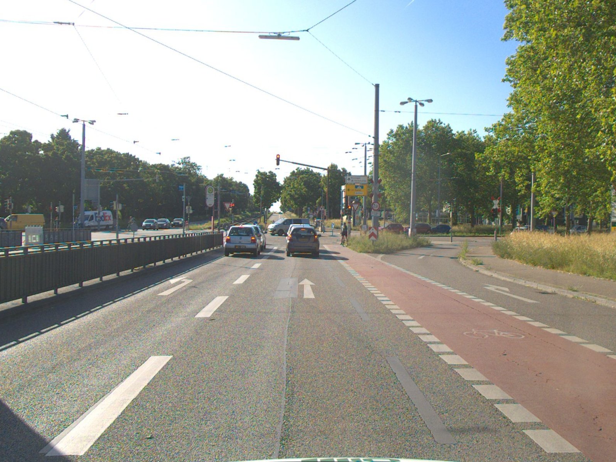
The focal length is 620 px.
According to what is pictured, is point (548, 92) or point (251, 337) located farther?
point (548, 92)

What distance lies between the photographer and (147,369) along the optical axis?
676 cm

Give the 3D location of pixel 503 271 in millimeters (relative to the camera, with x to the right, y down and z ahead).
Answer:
(7081, 1393, 22463)

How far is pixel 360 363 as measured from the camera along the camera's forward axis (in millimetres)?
7219

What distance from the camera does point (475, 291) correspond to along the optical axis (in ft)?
52.3

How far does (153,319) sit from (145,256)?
9647mm

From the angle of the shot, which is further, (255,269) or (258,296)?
(255,269)

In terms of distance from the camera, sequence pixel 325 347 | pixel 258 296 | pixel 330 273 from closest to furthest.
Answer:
pixel 325 347 → pixel 258 296 → pixel 330 273

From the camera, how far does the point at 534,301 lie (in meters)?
13.8

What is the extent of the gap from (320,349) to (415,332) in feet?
6.79

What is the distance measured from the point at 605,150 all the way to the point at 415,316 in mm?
10486

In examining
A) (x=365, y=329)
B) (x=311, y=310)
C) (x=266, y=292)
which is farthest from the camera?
(x=266, y=292)

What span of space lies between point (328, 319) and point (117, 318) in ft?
11.4

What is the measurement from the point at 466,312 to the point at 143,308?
6.03 meters

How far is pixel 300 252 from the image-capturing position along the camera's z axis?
31.6 m

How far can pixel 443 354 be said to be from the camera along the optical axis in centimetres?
782

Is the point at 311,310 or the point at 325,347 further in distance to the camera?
the point at 311,310

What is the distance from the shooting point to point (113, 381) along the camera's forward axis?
630cm

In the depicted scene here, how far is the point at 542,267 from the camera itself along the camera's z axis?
24064 mm

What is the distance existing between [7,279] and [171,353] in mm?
4392

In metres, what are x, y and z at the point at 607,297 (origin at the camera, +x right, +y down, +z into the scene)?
(6.79, 1.43, 13.99)

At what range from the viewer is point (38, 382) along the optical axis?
242 inches

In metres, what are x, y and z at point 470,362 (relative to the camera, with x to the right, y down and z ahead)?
(1.94, 1.49, 7.41)
